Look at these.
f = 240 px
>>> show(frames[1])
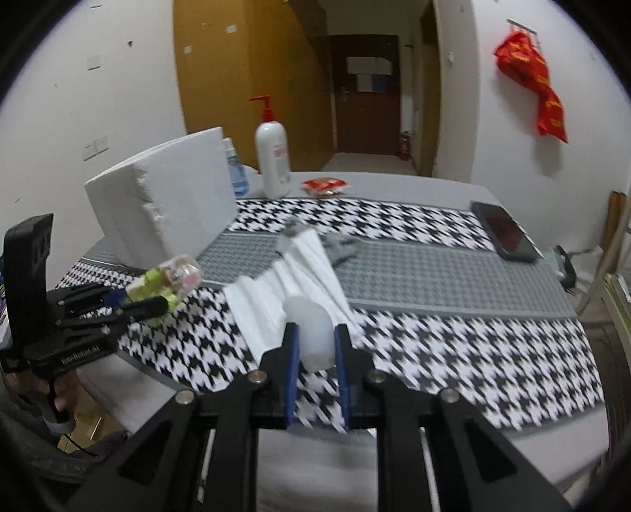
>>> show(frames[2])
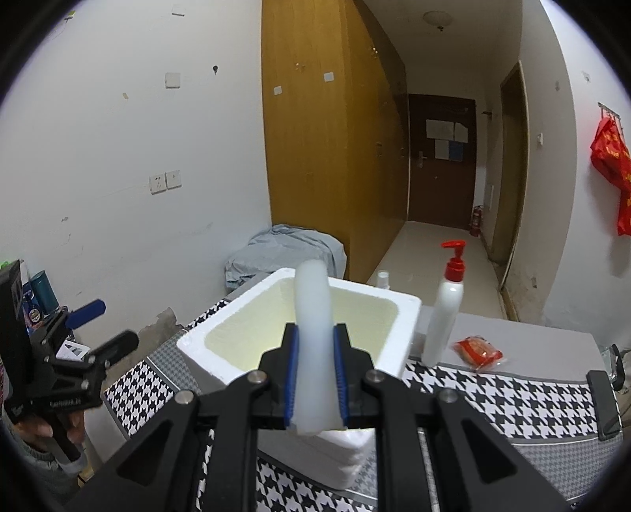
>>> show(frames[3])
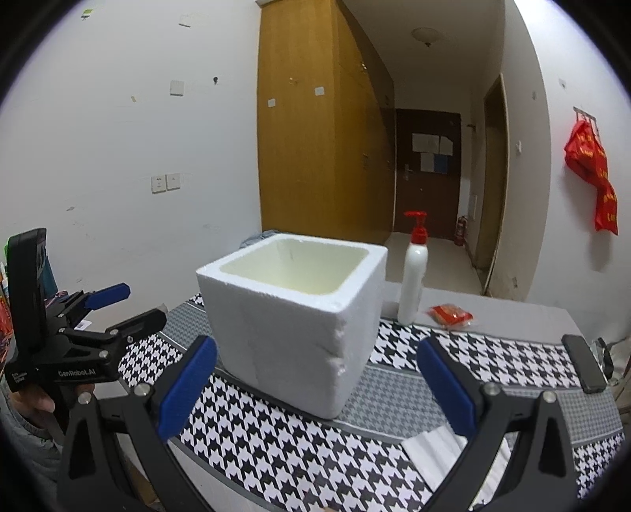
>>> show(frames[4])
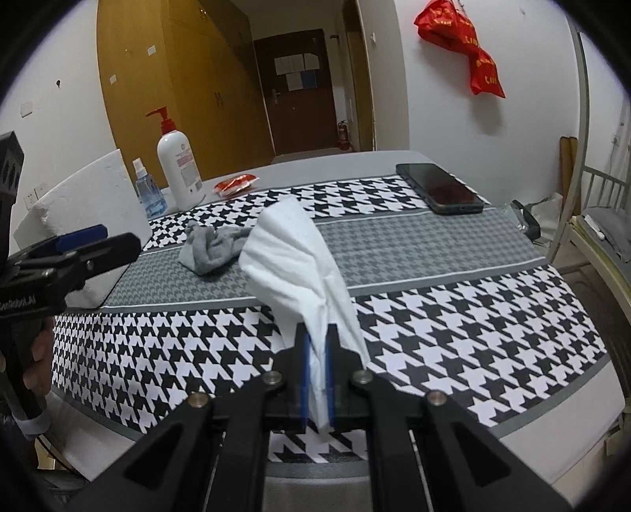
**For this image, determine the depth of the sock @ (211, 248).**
225 mm

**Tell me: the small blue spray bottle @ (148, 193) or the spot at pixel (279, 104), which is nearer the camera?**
The small blue spray bottle @ (148, 193)

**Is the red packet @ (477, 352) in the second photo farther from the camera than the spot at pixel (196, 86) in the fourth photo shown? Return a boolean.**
False

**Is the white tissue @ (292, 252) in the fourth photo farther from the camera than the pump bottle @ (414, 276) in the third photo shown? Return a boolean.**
False

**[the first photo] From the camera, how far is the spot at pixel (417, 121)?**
2405 mm

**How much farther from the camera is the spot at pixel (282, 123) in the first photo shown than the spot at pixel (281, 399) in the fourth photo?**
1559 mm

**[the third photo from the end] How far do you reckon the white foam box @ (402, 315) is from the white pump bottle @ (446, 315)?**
122 mm

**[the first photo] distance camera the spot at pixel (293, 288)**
240 mm

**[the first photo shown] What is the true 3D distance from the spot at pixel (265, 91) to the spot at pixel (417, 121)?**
2067 mm

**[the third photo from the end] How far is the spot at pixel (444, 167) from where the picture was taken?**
3005 mm

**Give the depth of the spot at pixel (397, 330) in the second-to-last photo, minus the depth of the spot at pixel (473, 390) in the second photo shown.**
127 mm

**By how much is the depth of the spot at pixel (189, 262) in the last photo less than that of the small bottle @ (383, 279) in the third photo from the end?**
111 mm

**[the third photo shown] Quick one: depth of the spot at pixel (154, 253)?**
1014 mm

